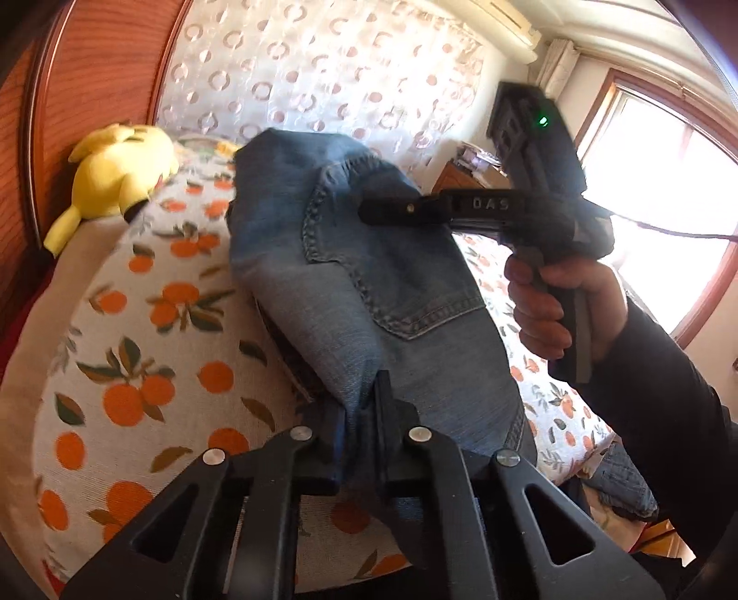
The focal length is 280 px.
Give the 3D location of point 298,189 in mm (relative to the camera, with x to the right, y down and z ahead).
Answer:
(-38, -72, 157)

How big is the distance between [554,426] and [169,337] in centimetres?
34.2

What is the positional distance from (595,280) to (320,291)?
16.6 cm

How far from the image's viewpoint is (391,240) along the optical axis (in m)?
0.164

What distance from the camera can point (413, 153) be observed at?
198.0cm

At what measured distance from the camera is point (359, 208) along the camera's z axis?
0.167 meters

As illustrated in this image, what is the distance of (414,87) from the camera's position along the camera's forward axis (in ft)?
5.207

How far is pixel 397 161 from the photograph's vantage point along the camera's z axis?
2015 mm

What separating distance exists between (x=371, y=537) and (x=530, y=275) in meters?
0.177

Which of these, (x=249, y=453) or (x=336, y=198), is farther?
(x=336, y=198)

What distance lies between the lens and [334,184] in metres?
0.162

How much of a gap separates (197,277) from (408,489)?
0.191 metres

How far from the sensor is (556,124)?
0.112 metres

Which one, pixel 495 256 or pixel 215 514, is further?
pixel 495 256

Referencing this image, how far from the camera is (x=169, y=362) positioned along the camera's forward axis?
0.132m

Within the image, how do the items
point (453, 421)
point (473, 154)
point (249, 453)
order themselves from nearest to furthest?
point (249, 453) → point (453, 421) → point (473, 154)

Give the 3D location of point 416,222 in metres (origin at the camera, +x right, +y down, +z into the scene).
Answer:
(0.032, -0.051, 0.160)
